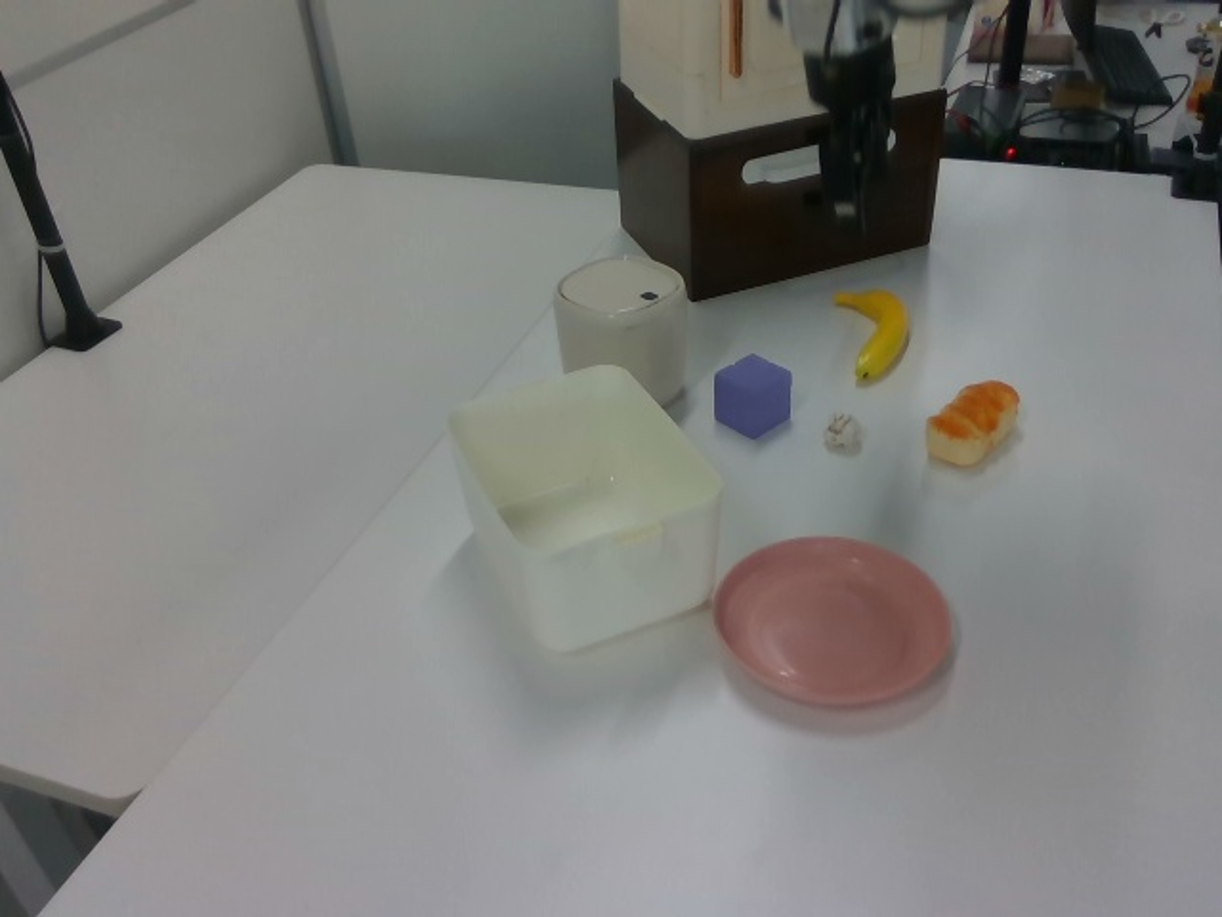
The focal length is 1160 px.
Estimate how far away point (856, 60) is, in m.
0.96
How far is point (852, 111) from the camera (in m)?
0.99
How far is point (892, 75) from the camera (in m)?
0.99
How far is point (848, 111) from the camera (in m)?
0.99
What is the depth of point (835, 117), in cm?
100.0
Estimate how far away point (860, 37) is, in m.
0.94
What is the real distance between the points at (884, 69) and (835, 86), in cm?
4.3
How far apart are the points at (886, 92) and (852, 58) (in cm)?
4.7
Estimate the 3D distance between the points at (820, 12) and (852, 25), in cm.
2.8
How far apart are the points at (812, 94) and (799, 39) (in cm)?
5.4
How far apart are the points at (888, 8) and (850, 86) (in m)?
0.13
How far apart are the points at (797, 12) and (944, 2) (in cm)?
16.0
